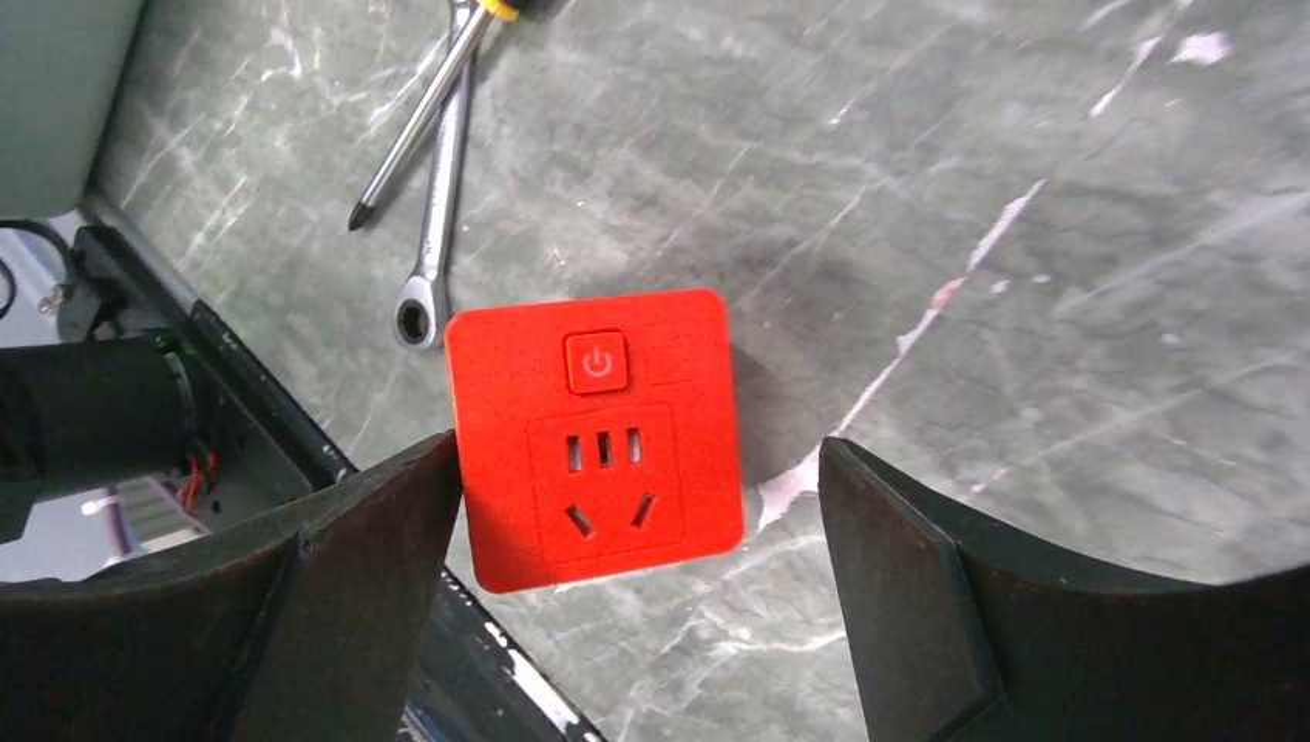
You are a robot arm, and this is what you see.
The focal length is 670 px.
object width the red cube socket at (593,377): 2.3 inches
